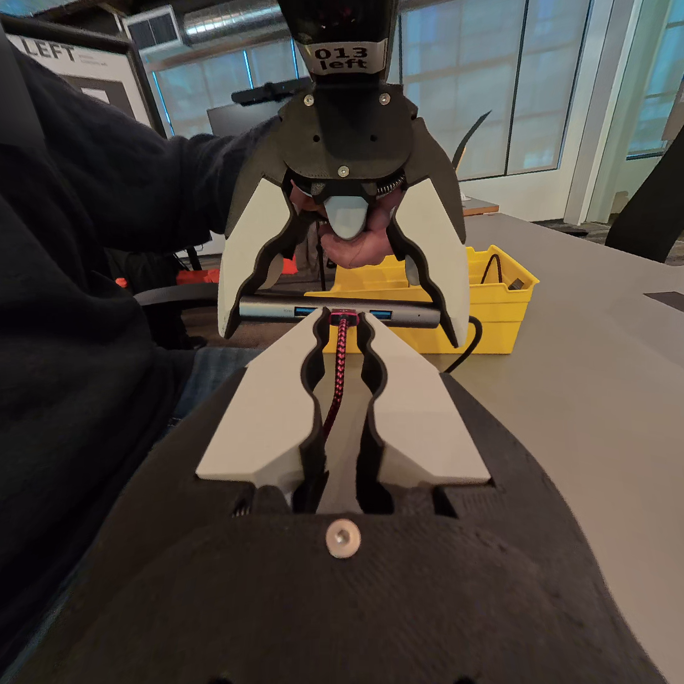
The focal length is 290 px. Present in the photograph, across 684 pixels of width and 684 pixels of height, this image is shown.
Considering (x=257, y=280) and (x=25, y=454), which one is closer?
(x=257, y=280)

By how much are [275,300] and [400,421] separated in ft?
0.348

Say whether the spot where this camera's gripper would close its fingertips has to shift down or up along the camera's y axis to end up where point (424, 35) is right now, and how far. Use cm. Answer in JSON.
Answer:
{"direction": "up", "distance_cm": 406.0}

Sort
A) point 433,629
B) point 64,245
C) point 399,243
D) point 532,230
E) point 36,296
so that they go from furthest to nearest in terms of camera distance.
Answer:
point 532,230, point 64,245, point 36,296, point 399,243, point 433,629

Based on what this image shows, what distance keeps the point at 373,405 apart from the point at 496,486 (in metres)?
0.034

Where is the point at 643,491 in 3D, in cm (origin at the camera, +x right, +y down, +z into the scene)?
(21.9, 10.8, 20.9)

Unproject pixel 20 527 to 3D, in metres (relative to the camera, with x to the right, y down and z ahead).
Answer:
(-0.208, 0.120, 0.186)

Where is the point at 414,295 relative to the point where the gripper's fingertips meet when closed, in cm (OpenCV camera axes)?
(8.8, -4.3, 20.0)

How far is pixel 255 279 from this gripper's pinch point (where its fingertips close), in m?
0.056

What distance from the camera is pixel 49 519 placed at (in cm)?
20.0

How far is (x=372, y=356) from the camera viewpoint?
101 mm

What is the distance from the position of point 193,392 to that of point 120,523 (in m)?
0.344

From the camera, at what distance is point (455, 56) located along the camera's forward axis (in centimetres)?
387.1

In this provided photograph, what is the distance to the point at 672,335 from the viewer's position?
0.376m

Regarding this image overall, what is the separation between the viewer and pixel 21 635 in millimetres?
193

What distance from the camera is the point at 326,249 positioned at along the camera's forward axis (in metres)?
0.213

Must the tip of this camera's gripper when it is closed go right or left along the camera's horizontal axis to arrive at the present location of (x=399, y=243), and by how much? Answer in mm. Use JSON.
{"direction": "right", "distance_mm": 33}

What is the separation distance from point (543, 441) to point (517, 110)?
5.537 m

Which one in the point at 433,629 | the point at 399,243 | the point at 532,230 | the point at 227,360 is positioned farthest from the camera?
the point at 532,230

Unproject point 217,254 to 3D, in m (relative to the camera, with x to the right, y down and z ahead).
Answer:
(-1.947, -1.369, 4.474)

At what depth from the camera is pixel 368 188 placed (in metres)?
0.157

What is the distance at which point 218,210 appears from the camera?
0.335m

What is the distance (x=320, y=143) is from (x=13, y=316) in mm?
257

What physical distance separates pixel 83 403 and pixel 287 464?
0.259 meters

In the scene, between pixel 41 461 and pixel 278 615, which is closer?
pixel 278 615

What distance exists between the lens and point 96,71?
553mm

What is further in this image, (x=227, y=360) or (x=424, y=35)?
(x=424, y=35)
